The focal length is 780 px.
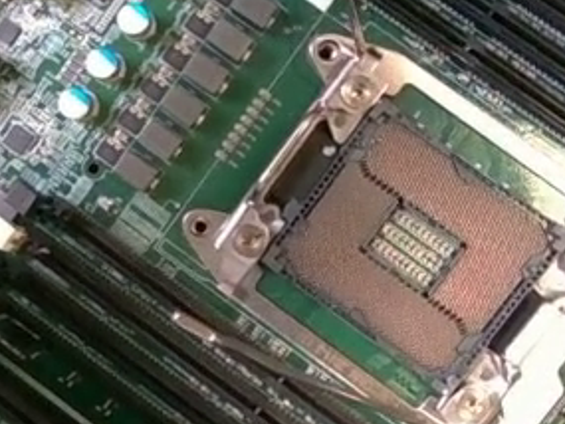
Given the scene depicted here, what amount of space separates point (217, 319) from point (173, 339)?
1.3 cm

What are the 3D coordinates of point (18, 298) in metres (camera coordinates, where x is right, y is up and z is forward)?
(-0.072, -0.024, 0.207)

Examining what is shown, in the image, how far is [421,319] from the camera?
207 millimetres

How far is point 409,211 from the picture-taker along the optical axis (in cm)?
20.7

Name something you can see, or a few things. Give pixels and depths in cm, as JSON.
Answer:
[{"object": "green motherboard", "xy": [36, 44], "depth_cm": 20.6}, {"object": "CPU socket", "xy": [425, 242], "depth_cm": 20.8}, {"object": "long dark slot strips", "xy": [215, 379], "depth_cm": 20.3}]

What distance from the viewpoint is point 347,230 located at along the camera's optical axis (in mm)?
206

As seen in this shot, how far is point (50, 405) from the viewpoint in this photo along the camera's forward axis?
0.203 metres

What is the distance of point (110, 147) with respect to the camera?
8.13 inches

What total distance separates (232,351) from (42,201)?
63 mm

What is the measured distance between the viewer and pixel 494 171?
20.8 cm

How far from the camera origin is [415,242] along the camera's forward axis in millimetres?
208

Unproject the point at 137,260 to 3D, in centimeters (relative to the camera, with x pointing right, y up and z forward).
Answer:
(-3.8, -1.3, 20.1)

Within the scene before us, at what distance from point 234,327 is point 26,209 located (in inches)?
2.47

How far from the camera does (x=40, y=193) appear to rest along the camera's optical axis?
19.2 cm

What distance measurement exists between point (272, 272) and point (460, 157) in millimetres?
56
